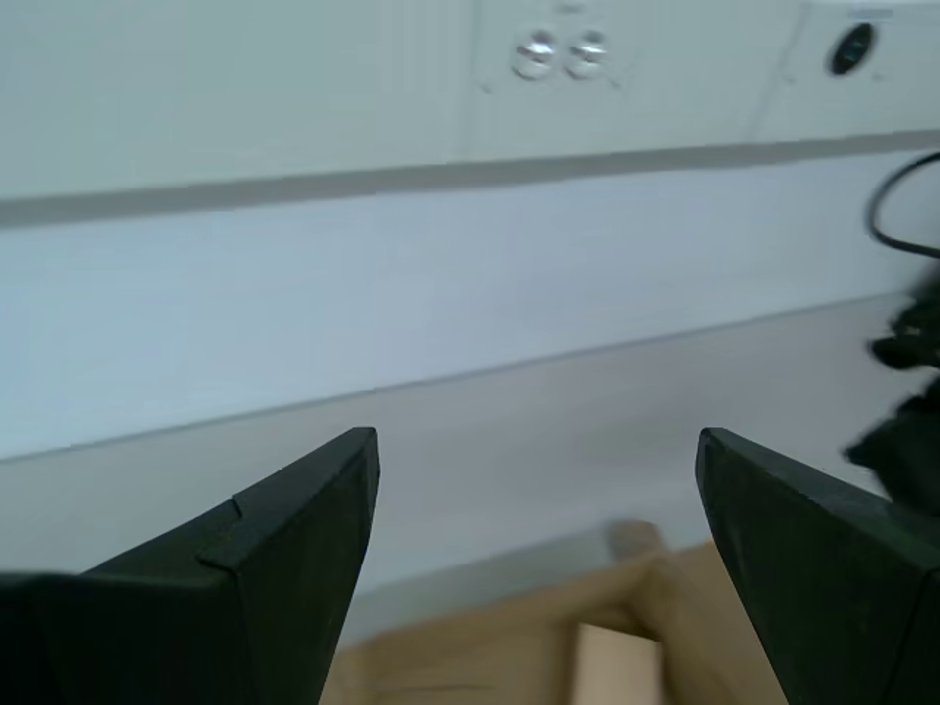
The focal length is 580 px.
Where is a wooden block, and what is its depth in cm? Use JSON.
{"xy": [619, 667], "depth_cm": 43.3}
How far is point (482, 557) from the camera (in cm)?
52.5
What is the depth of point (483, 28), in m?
0.418
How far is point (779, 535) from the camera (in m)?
0.079
